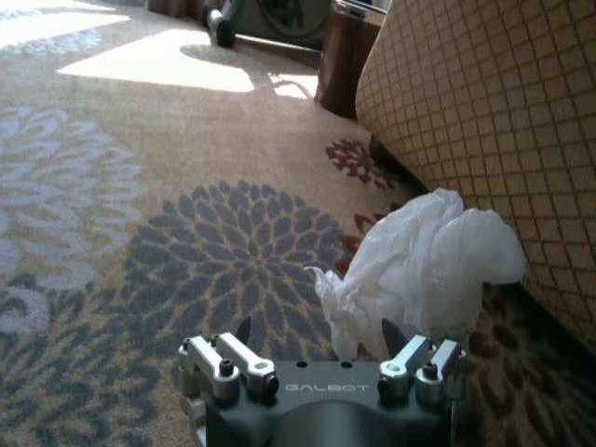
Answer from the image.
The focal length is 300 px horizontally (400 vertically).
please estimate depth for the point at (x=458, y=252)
The depth is 295 millimeters.
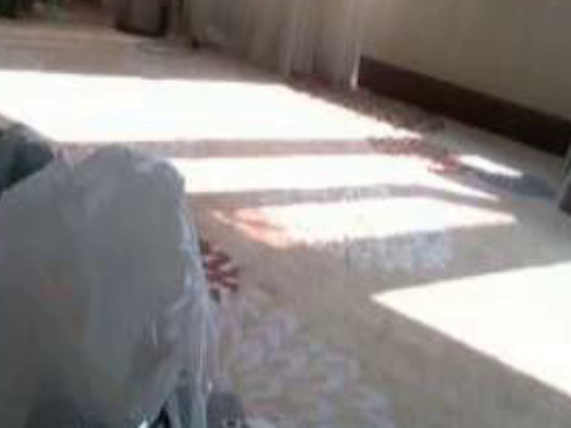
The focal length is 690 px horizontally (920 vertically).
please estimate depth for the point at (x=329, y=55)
The depth is 2708 millimeters.
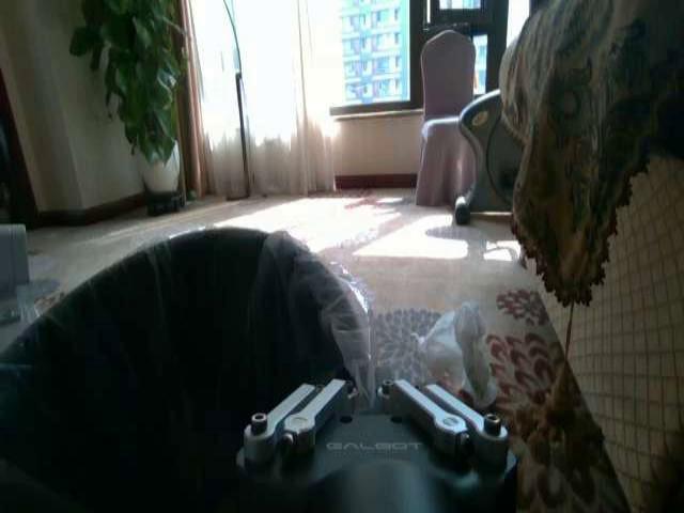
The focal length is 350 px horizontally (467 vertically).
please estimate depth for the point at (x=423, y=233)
The depth is 1884 millimeters.
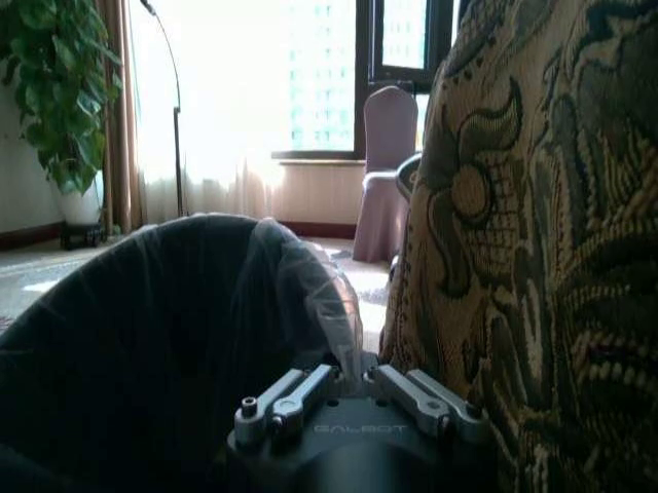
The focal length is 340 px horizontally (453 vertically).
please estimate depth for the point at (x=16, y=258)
The depth is 2216 millimeters.
